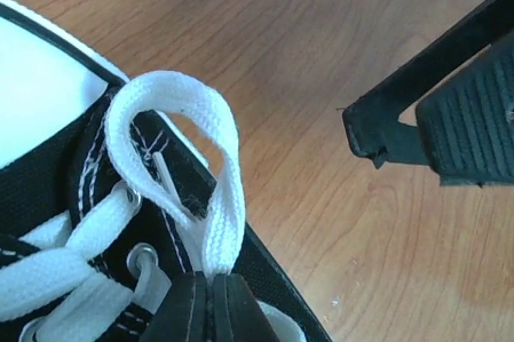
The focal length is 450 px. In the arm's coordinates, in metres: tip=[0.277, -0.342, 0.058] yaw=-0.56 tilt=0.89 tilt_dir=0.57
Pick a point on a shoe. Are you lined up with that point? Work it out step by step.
Shoe: pixel (32, 265)
Spot straight below the gripper: (210, 302)
Error right in the image ≈ -0.036 m
Error up in the image ≈ 0.007 m
Image right, in the arm's axes = (cos(yaw), sin(yaw)) = (cos(-0.56), sin(-0.56)) = (0.847, -0.531)
Image up, in the arm's axes = (-sin(yaw), cos(yaw)) = (0.531, 0.847)
Move = error right × image right + error up × image up = -0.036 × (0.847, -0.531) + 0.007 × (0.531, 0.847) = (-0.027, 0.025) m
Goal = tip + move = (0.277, -0.342) + (-0.027, 0.025) = (0.250, -0.317) m
Distance to move = √((-0.027)² + 0.025²) = 0.037 m
Lined up (within 0.02 m)? 0.037 ≥ 0.02, so no
